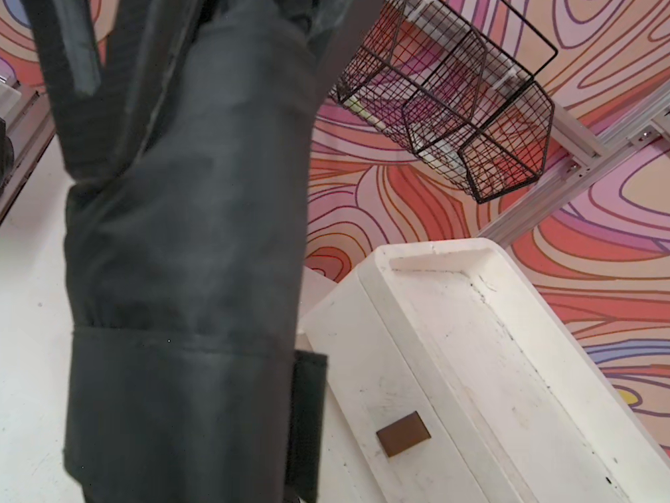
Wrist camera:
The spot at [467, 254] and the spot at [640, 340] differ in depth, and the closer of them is the spot at [467, 254].
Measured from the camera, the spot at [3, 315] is 0.377 meters away.
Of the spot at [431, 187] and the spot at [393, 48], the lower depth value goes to the spot at [393, 48].
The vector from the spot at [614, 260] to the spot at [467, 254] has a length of 0.349 meters.
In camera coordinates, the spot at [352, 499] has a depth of 0.397 meters.
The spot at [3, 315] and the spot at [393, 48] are 0.570 meters apart.
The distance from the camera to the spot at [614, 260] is 0.770 meters.
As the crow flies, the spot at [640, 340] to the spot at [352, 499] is 0.480 meters.
